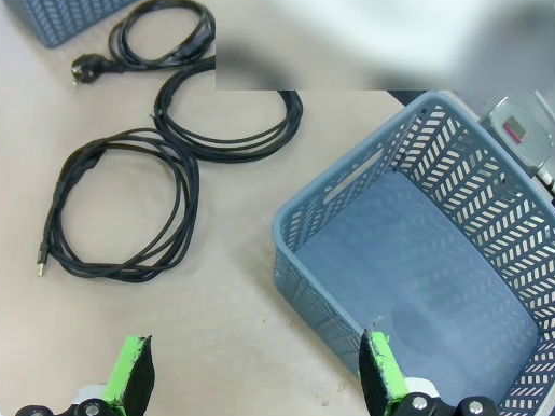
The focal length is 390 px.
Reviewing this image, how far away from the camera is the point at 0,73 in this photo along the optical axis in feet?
1.48

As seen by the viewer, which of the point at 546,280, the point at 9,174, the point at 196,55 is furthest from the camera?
the point at 196,55

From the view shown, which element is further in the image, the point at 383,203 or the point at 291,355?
the point at 383,203

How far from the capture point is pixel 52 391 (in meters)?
0.30

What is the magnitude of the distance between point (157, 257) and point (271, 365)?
0.505 feet

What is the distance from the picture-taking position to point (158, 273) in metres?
0.36

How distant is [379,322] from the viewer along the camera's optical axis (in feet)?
1.21

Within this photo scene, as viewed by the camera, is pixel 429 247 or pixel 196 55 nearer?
pixel 429 247

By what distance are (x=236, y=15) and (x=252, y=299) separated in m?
0.41

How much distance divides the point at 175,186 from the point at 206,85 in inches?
5.74

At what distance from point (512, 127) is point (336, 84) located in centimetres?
103.4

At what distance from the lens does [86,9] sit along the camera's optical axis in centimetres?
46.8

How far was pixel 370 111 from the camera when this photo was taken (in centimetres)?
48.0

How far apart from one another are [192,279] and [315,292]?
5.75 inches

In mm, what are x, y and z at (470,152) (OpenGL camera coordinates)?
(190, 57, -350)

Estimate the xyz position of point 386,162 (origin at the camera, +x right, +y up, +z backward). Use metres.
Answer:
(0.112, 0.048, -0.388)

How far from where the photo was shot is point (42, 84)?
0.45 meters

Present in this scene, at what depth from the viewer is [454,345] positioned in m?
0.37

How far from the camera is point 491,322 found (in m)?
0.38

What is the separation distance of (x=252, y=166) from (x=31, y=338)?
30.0 centimetres

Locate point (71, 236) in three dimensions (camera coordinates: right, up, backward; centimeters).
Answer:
(-21.6, -2.8, -37.0)

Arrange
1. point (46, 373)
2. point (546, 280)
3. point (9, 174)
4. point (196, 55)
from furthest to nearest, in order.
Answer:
point (196, 55) → point (9, 174) → point (546, 280) → point (46, 373)
